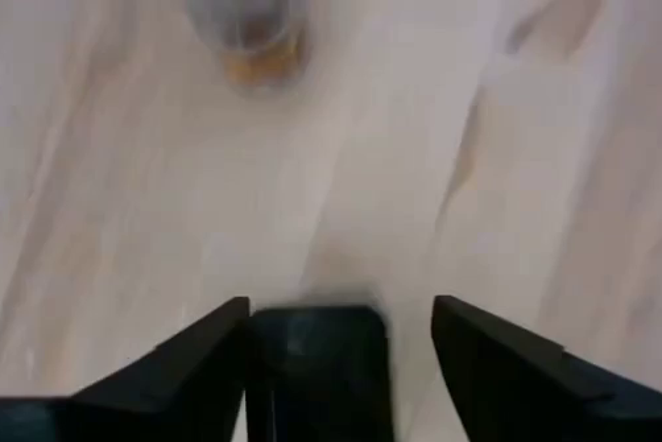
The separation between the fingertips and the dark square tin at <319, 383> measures 0.03 meters.
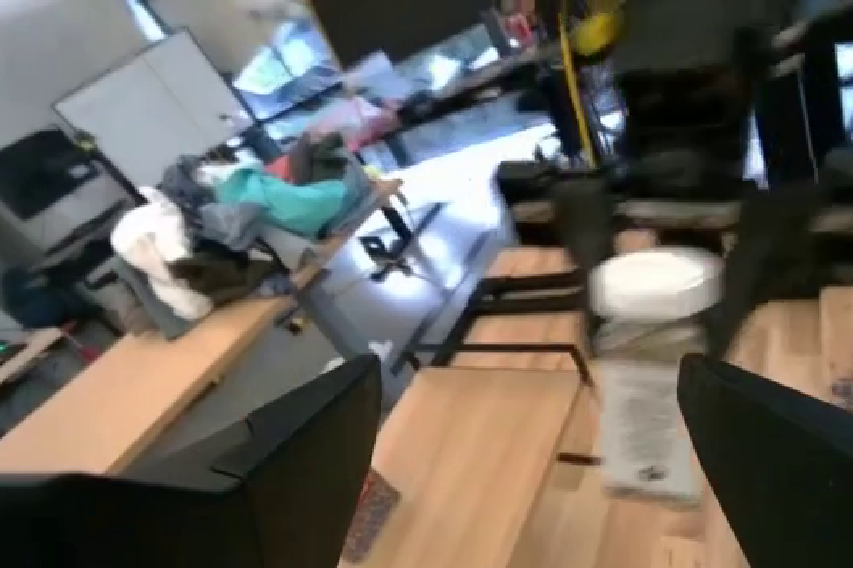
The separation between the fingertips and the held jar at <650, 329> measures 0.11 meters.
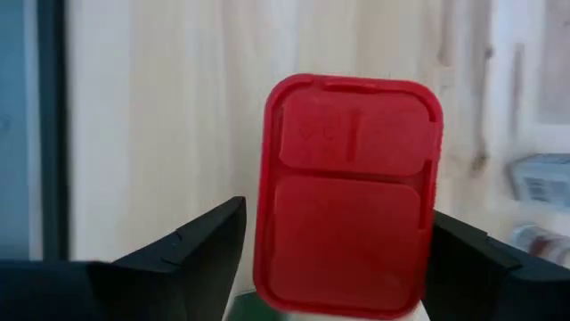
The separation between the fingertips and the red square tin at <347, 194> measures 0.03 meters.
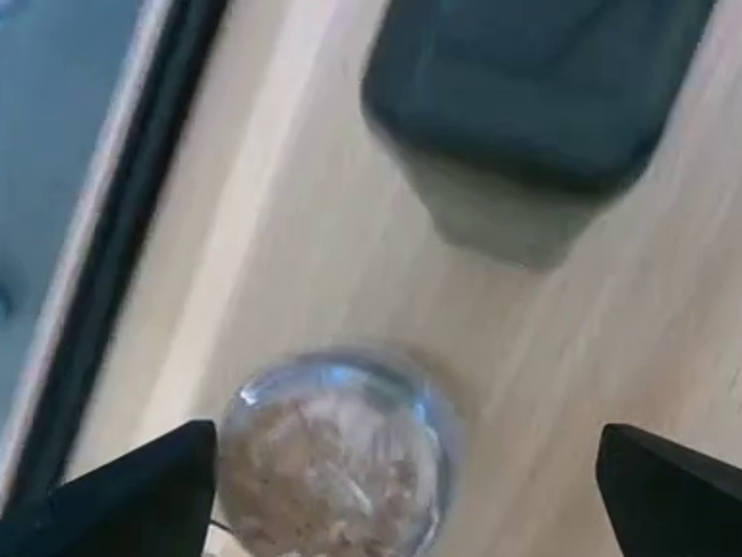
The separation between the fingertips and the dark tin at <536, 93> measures 0.07 meters.
